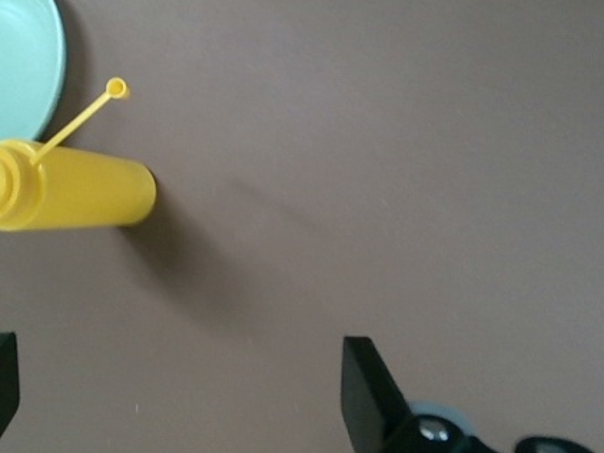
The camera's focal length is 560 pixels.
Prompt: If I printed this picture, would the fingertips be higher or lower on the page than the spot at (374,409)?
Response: higher

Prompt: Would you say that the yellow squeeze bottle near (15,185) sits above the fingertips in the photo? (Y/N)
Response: Y

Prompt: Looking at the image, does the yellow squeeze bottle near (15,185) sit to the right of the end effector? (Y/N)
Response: N

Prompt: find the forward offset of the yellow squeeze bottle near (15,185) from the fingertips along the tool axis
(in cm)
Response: 10.8

